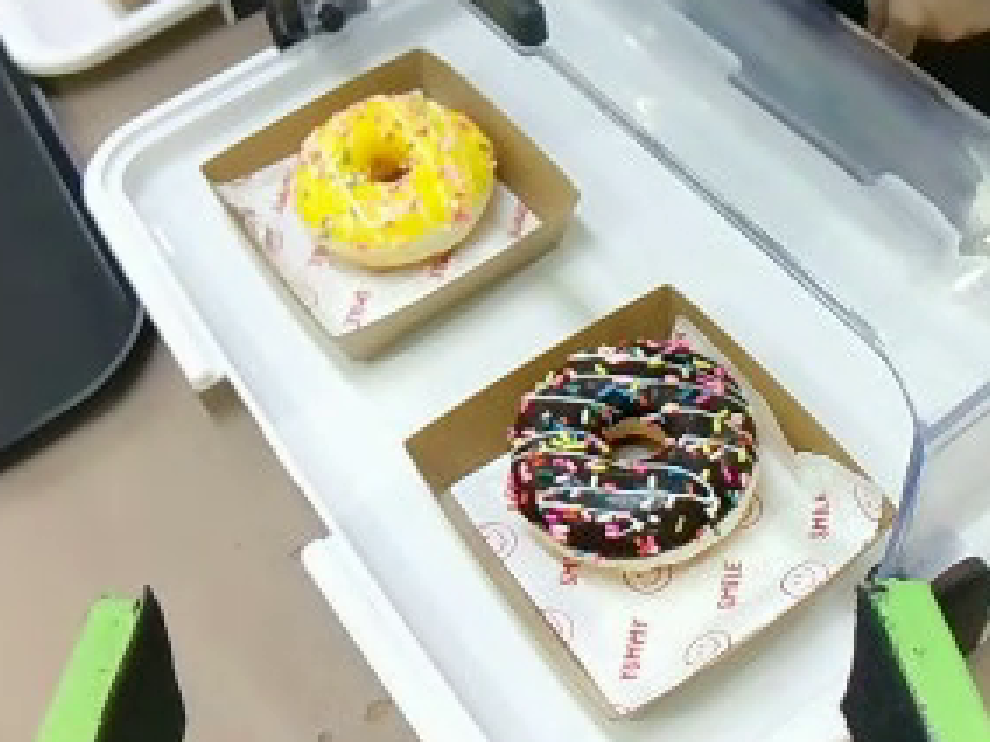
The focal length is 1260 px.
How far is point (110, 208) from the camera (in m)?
0.593
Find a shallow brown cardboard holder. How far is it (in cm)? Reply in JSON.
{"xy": [540, 183], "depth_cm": 57.5}
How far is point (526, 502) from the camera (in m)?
0.459
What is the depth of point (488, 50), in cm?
67.8
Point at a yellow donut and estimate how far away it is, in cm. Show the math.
Pixel: (400, 173)
Edge pixels: (326, 240), (464, 116)
Apparent size = √((464 − 326)² + (240 − 116)²) = 186 px
Real size ≈ 8.7 cm
Depth = focal length × real size / apparent size = 1260 × 8.7 / 186 = 58.9 cm
